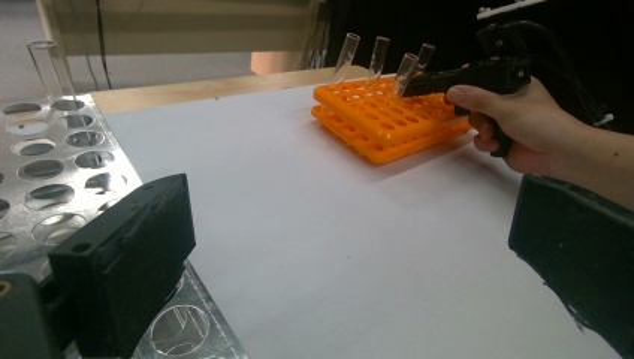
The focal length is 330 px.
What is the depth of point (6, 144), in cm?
17.6
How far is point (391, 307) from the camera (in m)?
0.227
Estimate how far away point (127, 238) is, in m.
0.063
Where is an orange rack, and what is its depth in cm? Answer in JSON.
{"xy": [388, 124], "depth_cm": 35.5}
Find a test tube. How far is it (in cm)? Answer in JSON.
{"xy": [346, 56], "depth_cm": 36.9}
